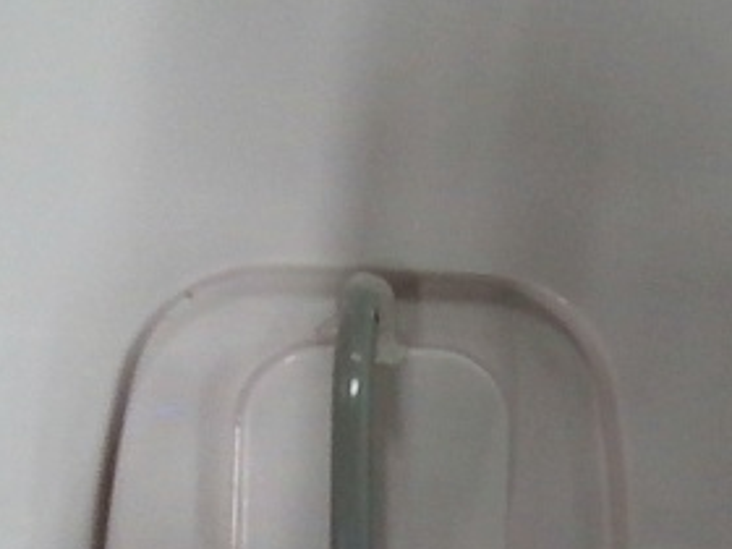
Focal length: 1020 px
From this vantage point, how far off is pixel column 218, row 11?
218 mm

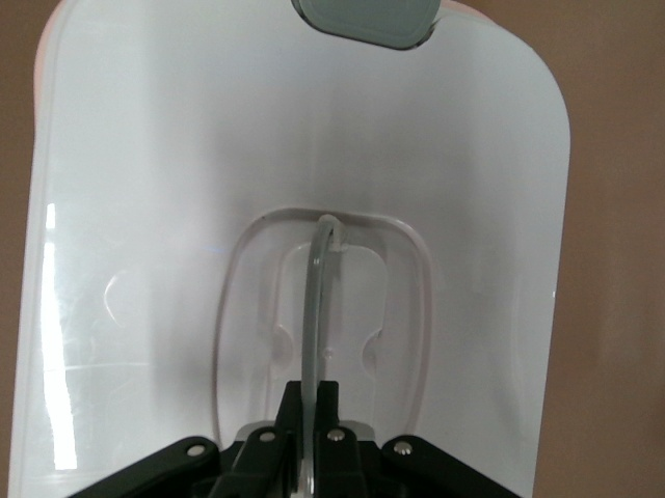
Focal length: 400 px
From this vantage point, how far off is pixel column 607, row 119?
371 mm

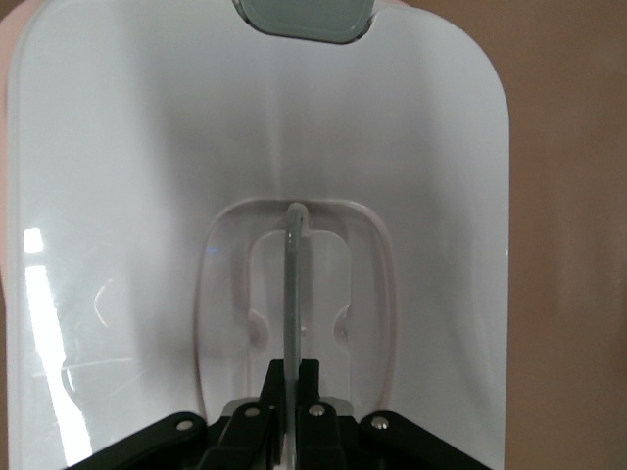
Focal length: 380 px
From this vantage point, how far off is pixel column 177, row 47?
203 mm

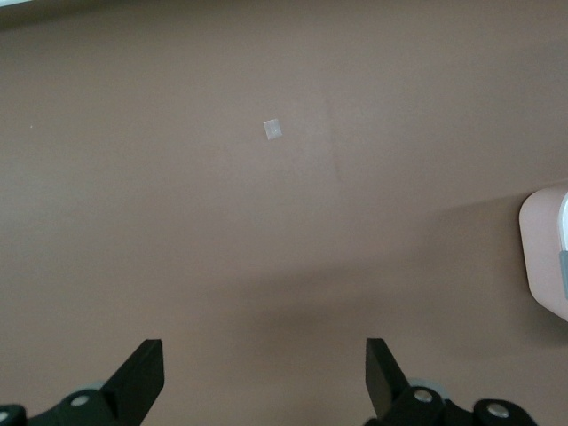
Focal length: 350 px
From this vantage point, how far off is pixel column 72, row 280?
581 mm

